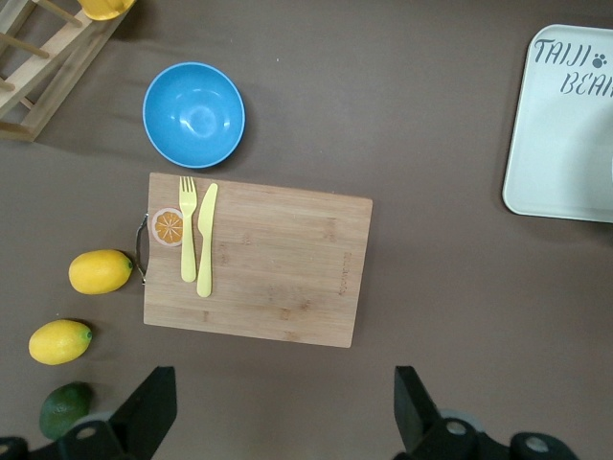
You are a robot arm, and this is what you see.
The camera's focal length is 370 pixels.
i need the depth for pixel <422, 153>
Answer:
Approximately 21.8 inches.
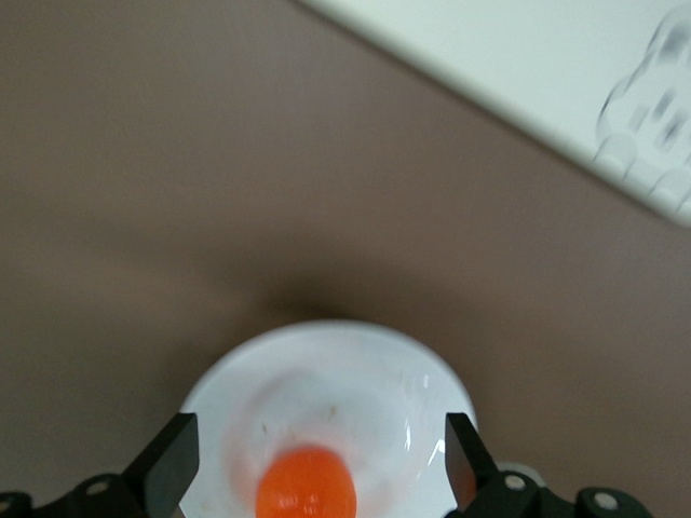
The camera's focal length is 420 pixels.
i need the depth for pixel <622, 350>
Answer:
Approximately 13.9 inches.
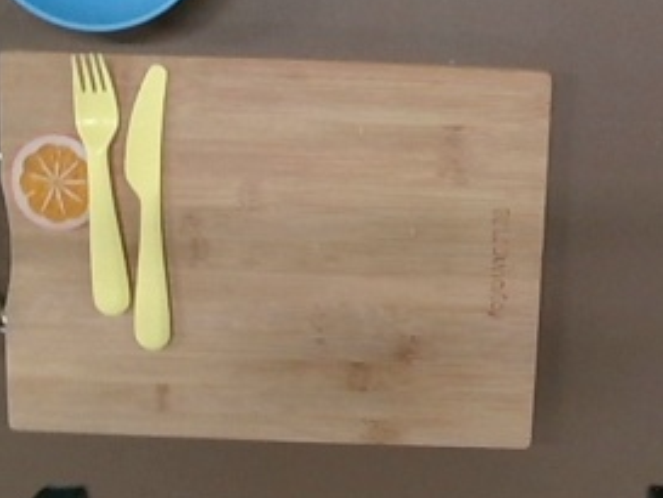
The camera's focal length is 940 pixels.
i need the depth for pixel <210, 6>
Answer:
Approximately 22.4 inches.
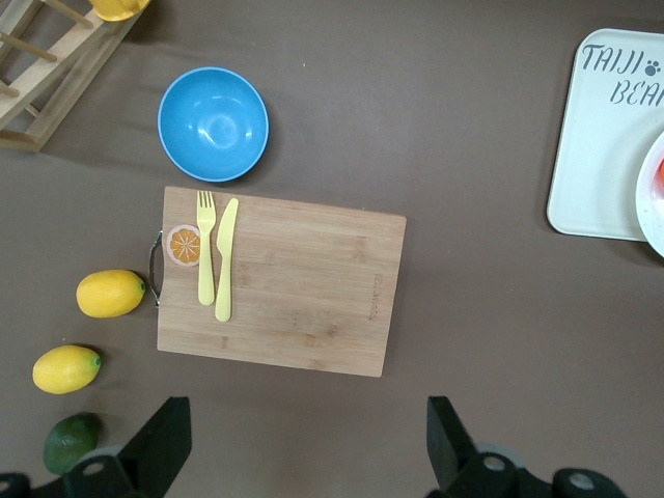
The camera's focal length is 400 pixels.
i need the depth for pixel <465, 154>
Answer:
Approximately 21.7 inches.
